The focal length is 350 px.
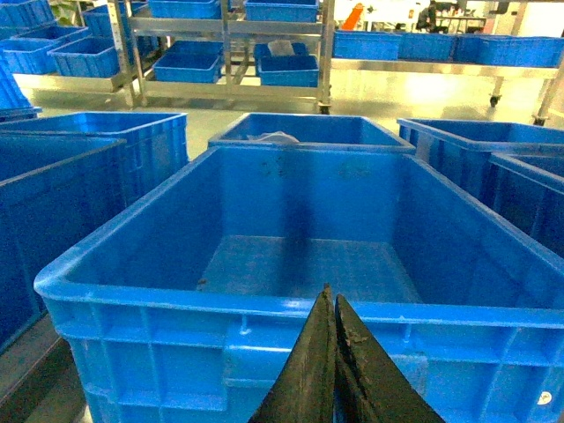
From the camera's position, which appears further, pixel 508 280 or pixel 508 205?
pixel 508 205

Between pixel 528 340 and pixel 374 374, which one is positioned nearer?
pixel 374 374

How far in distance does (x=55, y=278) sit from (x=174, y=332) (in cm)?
7.3

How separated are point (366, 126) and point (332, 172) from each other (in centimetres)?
42.0

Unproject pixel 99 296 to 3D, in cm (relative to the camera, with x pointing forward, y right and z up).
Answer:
(17.7, -9.5, -3.9)

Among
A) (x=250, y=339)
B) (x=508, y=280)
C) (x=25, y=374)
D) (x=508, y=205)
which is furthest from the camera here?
(x=508, y=205)

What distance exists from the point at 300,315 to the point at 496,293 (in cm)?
20.2

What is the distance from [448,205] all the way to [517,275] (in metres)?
0.14

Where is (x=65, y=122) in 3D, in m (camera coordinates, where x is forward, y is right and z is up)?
(0.941, -0.598, 0.259)

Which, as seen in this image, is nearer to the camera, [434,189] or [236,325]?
[236,325]

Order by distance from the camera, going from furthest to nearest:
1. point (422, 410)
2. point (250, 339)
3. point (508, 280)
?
point (508, 280)
point (250, 339)
point (422, 410)

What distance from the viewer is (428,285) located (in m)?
0.44

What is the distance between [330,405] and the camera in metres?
0.07

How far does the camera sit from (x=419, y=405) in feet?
0.22

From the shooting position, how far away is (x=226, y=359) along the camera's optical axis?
175 mm

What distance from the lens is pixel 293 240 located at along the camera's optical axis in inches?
24.04

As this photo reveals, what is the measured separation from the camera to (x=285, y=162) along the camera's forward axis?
57.2cm

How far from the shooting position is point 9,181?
0.36 meters

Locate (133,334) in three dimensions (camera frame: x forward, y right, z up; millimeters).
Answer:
(187, -83, -62)

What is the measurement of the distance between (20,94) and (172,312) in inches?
44.38

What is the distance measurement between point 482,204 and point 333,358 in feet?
1.06

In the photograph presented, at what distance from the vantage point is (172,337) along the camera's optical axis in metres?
0.18

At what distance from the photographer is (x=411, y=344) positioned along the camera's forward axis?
0.18 meters
